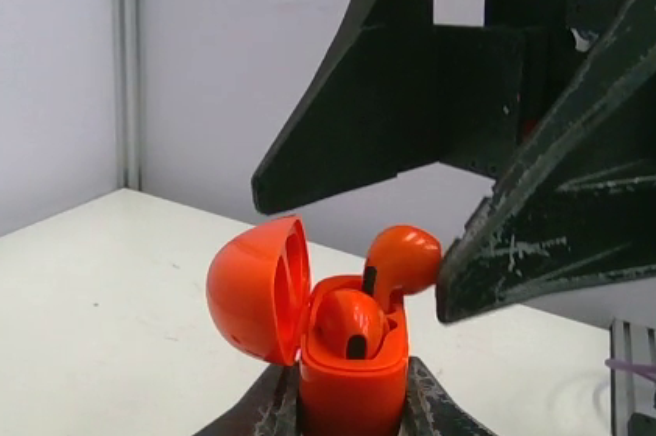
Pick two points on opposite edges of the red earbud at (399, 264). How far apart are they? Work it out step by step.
Actual size ≈ 1.5 cm
Edges: (375, 240), (423, 288)
Size in pixels = sqrt((423 - 375)^2 + (288 - 240)^2) = 68 px
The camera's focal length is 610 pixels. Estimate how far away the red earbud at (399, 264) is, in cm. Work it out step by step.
Distance from the camera = focal length * actual size / size in pixels = 610 * 1.5 / 68 = 13.5 cm
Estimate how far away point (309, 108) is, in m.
0.194
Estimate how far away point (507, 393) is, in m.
0.592
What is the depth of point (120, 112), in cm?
86.6
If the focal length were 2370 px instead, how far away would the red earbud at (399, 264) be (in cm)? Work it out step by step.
Distance from the camera = focal length * actual size / size in pixels = 2370 * 1.5 / 68 = 52.3 cm
